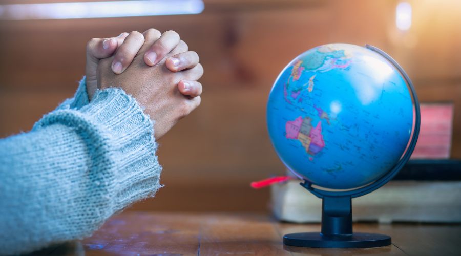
Q: In the real world, how wide is the desk globe at (342, 132)?
[a] 14.0 cm [b] 105.6 cm [c] 27.5 cm [d] 53.9 cm
A: [a] 14.0 cm
Q: In the real world, how wide is the globe stand at (343, 198)?
[a] 10.3 cm [b] 19.3 cm
A: [a] 10.3 cm
Q: I need to know which is larger in reality, the ribbed sweater cuff at (117, 145) or the globe stand at (343, 198).
[a] the ribbed sweater cuff [b] the globe stand
A: [b] the globe stand
